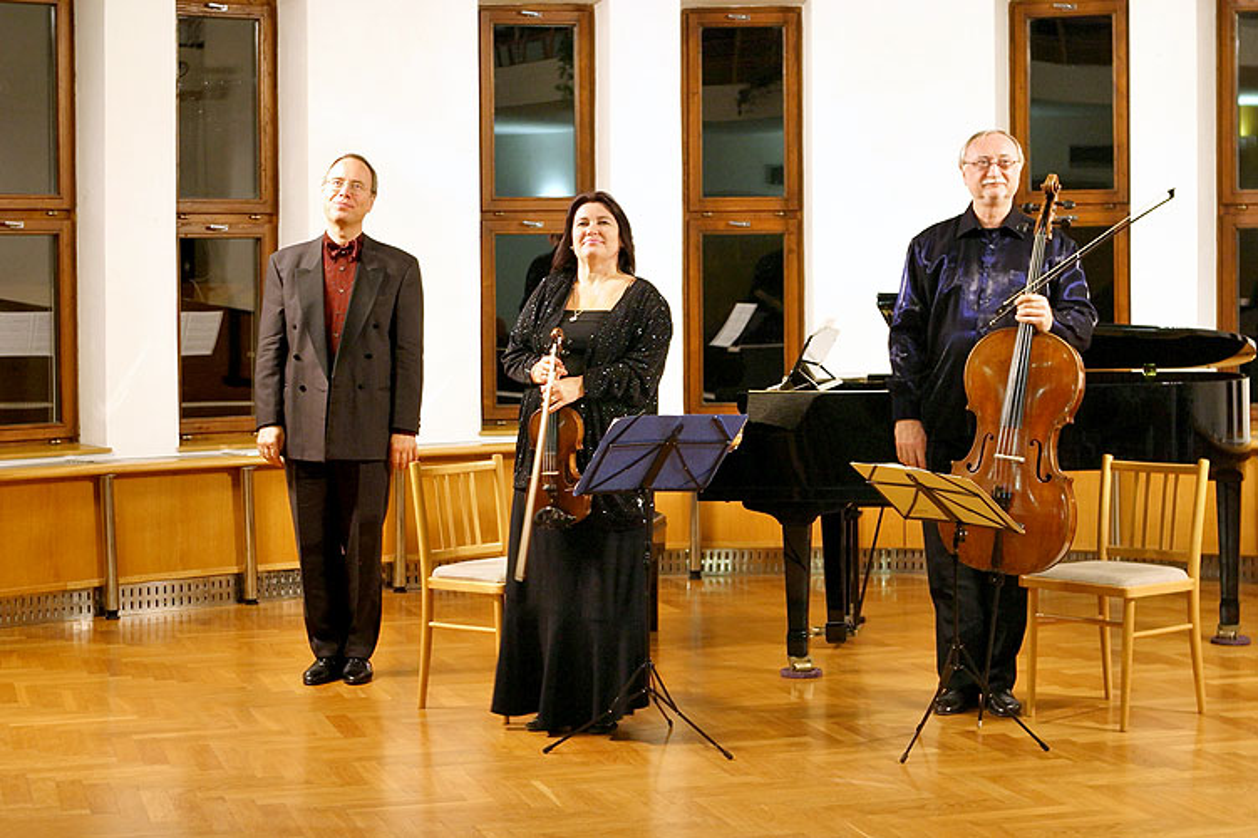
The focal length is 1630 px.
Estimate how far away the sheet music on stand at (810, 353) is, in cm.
578.1
